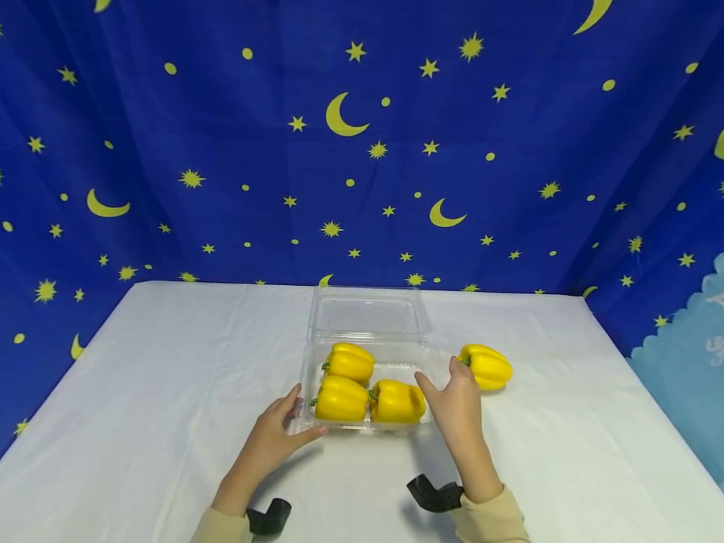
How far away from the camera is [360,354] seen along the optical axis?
0.58 metres

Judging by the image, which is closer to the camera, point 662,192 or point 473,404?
point 473,404

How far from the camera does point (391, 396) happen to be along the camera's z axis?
0.53 meters

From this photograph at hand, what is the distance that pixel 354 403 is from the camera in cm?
52.4

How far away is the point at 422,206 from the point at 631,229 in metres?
0.42

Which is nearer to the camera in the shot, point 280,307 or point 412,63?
point 412,63

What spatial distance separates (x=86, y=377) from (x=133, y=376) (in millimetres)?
77

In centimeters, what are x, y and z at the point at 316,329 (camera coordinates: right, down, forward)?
(-9.1, 12.7, 70.0)

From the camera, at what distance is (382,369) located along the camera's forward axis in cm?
63.5

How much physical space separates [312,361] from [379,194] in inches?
14.04

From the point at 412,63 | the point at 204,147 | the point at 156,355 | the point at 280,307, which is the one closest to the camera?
the point at 412,63

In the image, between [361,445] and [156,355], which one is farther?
[156,355]

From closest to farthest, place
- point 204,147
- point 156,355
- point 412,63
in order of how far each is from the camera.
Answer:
1. point 412,63
2. point 204,147
3. point 156,355

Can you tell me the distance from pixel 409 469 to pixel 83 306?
2.039ft

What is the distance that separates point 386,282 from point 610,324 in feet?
1.53

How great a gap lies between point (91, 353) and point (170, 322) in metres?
0.14

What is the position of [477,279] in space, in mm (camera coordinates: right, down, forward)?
(255, 19, 806)

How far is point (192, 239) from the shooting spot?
0.69 meters

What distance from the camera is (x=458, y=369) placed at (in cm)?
48.7

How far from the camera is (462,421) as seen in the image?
1.378ft

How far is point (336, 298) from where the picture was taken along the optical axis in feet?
2.53

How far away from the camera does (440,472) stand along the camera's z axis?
1.669 ft

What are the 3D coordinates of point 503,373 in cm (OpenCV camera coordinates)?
(23.2, 18.8, 60.2)
